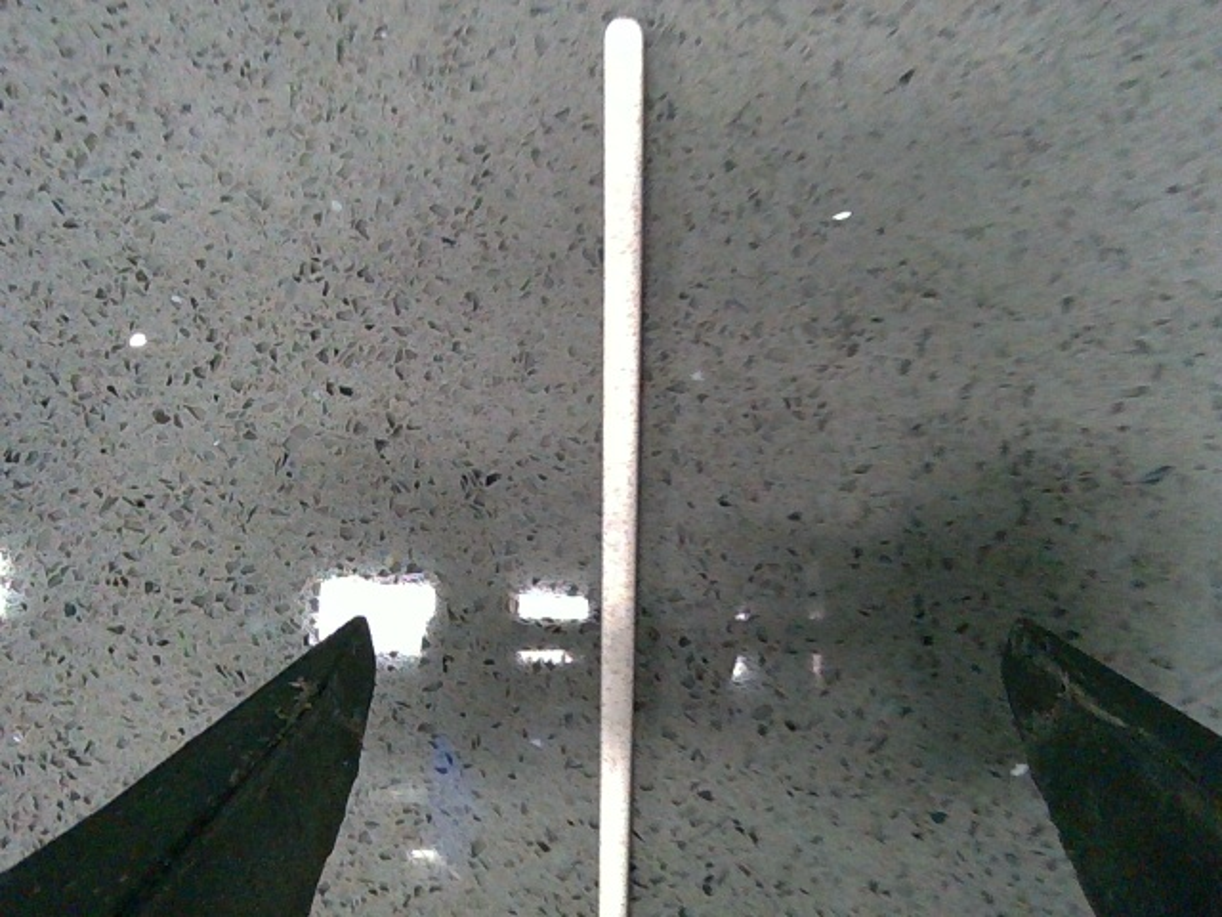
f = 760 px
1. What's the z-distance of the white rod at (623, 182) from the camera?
About 14.2 cm.
